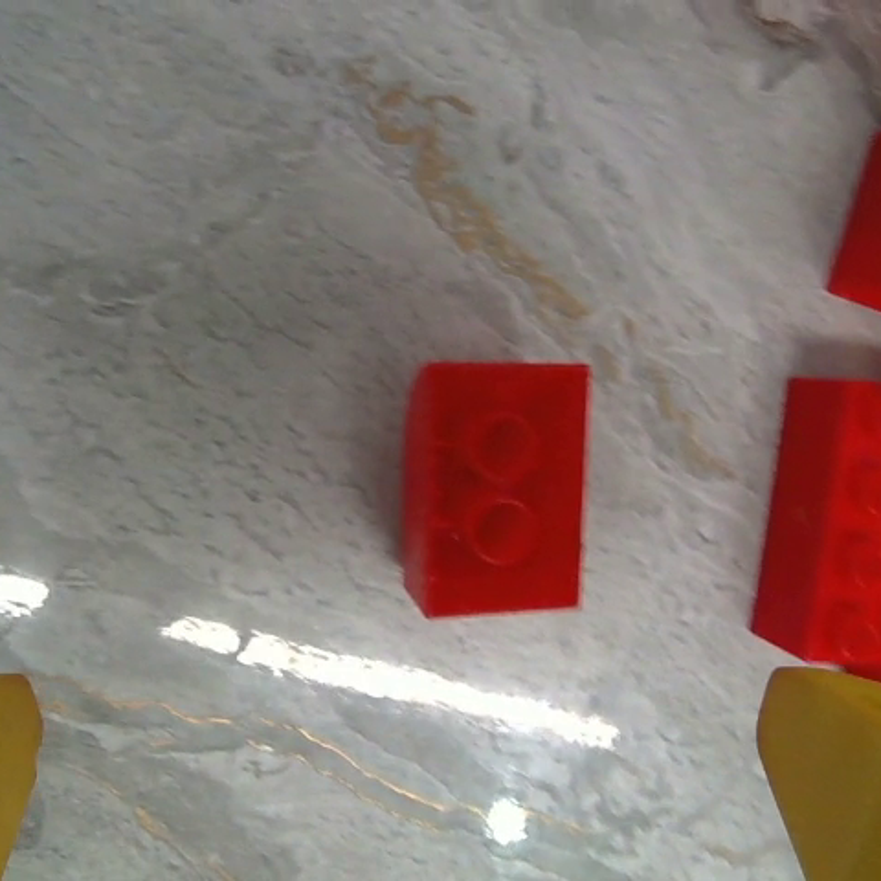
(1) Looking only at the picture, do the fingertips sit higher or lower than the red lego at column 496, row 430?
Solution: Lower.
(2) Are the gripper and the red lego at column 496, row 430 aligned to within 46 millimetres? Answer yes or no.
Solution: Yes
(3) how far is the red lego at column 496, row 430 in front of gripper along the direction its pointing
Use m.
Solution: Roughly 0.055 metres.
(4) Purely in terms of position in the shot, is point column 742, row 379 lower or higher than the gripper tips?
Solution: Higher.
